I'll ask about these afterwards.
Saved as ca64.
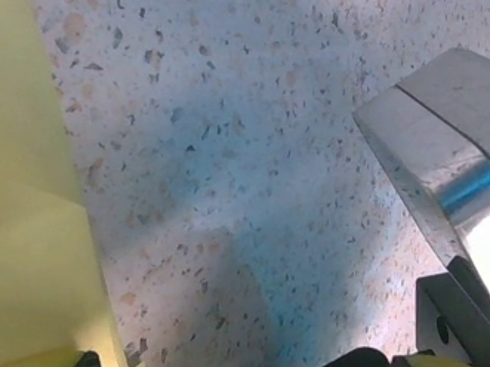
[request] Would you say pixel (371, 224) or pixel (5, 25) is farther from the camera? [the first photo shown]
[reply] Pixel (371, 224)
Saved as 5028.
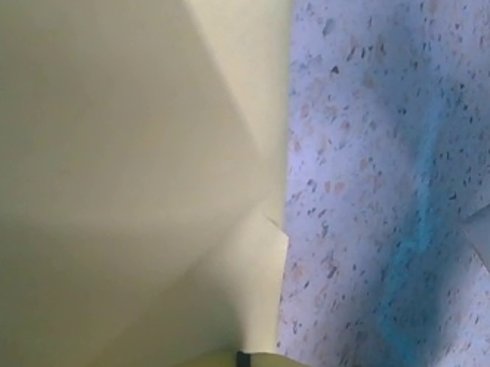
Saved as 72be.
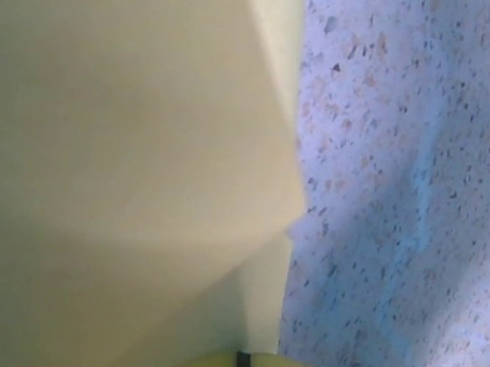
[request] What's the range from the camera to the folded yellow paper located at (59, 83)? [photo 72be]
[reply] 5.8 centimeters
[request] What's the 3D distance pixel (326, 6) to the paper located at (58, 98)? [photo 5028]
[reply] 5.3 centimeters
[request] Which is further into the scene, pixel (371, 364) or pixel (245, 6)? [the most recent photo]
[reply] Pixel (371, 364)
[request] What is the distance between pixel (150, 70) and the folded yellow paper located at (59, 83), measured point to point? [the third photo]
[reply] 1.2 centimeters
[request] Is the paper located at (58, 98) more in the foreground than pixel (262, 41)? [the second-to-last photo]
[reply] Yes
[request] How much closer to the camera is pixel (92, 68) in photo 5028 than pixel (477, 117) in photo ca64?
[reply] 2.1 centimeters
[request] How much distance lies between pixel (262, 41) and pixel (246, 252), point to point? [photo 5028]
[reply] 3.3 centimeters
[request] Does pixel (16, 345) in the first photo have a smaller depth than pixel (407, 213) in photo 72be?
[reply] Yes
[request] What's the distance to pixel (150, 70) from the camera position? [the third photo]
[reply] 6.7 centimeters
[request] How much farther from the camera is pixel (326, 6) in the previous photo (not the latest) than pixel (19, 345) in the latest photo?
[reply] 3.2 centimeters
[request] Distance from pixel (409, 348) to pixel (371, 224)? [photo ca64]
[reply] 7.3 centimeters
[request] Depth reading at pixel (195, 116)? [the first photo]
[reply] 12.0 centimeters
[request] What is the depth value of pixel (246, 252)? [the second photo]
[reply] 9.1 centimeters
